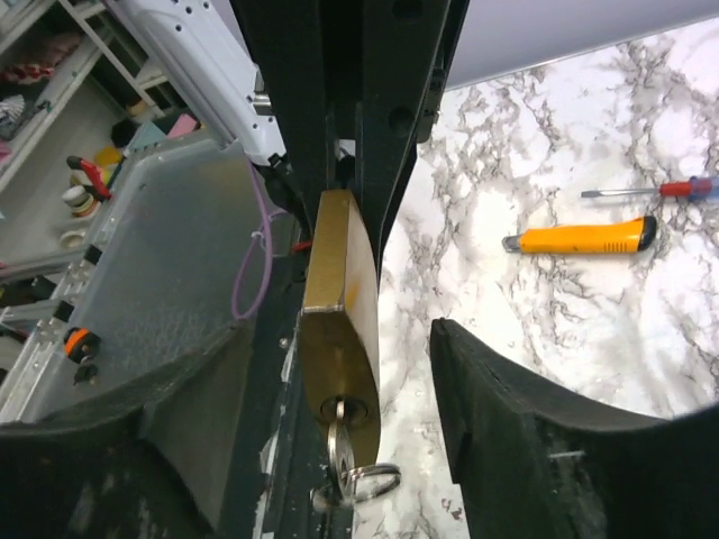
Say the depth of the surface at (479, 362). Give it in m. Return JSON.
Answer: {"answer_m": 0.10}
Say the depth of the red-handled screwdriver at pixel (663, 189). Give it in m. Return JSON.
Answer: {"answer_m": 0.44}
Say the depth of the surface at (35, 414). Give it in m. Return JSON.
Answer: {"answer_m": 0.62}
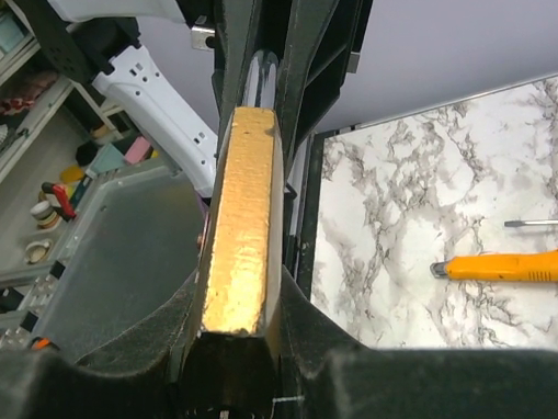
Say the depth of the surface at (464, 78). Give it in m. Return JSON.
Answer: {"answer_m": 0.73}
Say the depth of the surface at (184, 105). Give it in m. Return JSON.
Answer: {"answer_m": 0.51}
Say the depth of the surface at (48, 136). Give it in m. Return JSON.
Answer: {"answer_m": 2.79}
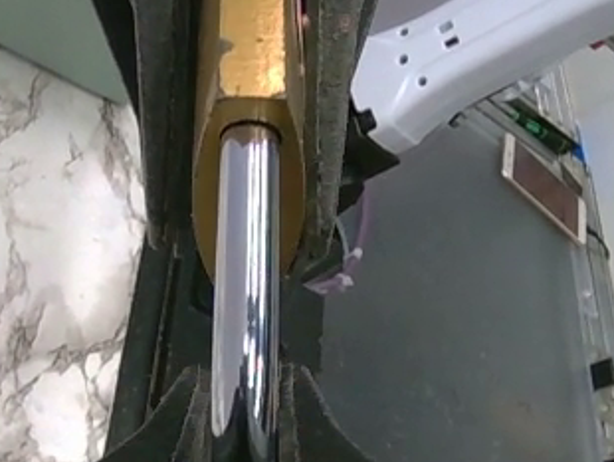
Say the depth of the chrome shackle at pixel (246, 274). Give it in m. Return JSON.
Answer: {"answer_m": 0.10}
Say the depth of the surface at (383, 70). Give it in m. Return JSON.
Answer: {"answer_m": 0.48}
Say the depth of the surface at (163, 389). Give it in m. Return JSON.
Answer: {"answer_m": 0.48}
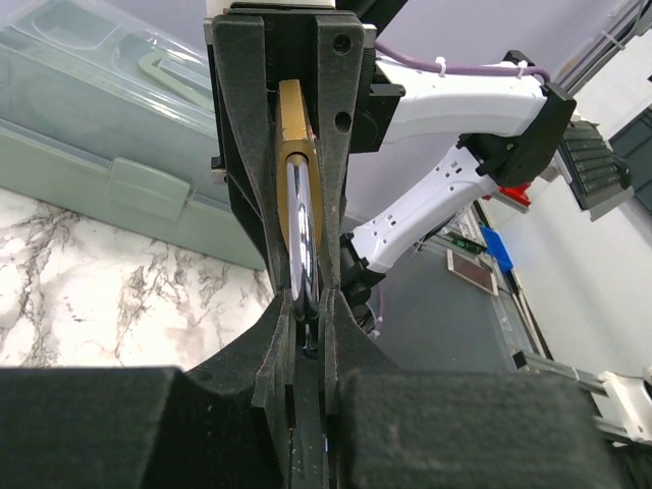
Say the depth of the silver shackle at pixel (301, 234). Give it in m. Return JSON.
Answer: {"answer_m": 0.13}
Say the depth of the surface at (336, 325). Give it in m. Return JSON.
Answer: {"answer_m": 0.10}
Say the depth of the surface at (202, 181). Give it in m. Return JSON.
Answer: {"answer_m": 0.51}
